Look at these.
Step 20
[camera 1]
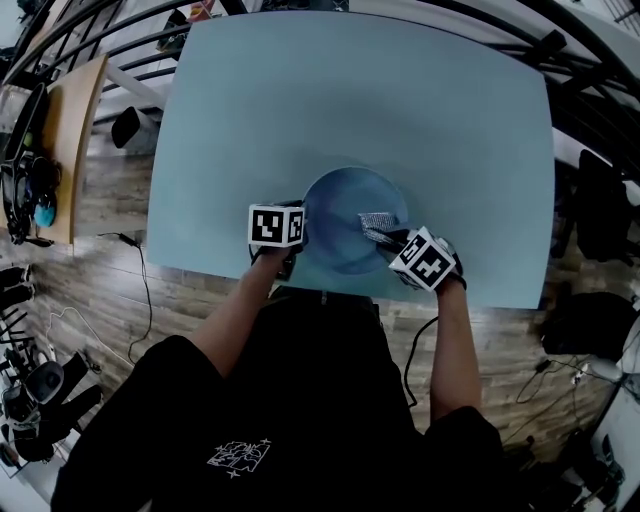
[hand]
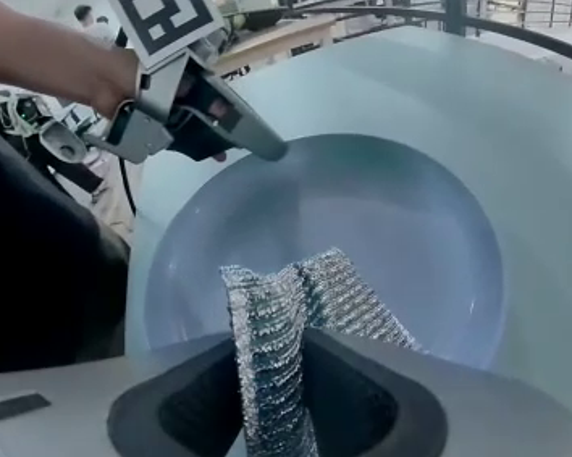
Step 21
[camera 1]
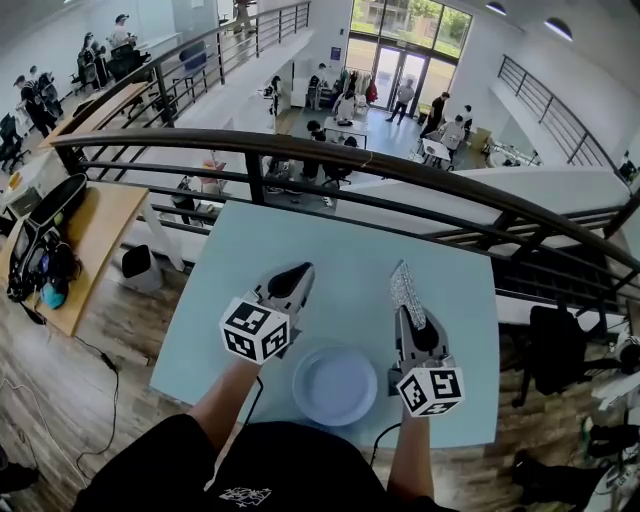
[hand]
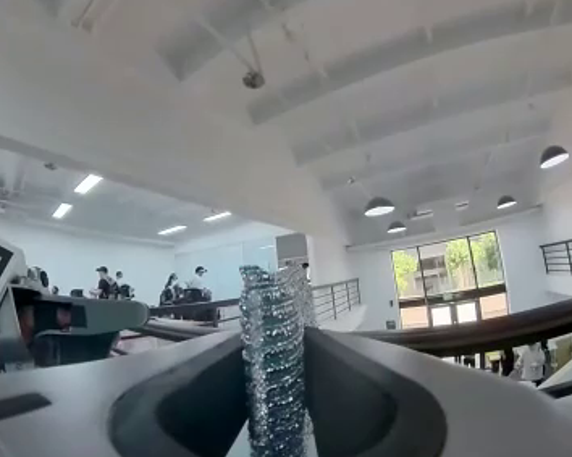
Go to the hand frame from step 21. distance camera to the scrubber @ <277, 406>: 9.1cm.
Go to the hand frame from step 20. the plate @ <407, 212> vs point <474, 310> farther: The plate @ <407, 212>.
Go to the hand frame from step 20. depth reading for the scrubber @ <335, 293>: 13.0cm.
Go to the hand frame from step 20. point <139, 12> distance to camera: 10.9cm.
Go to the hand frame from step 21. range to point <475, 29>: 204.7cm.
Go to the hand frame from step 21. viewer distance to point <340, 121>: 394.4cm.
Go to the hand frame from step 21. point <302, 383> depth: 9.9cm.
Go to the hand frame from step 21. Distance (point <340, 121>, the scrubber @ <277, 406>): 442.1cm.
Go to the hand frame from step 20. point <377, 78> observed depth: 36.9cm.
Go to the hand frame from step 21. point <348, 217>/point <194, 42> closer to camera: Point <194, 42>.
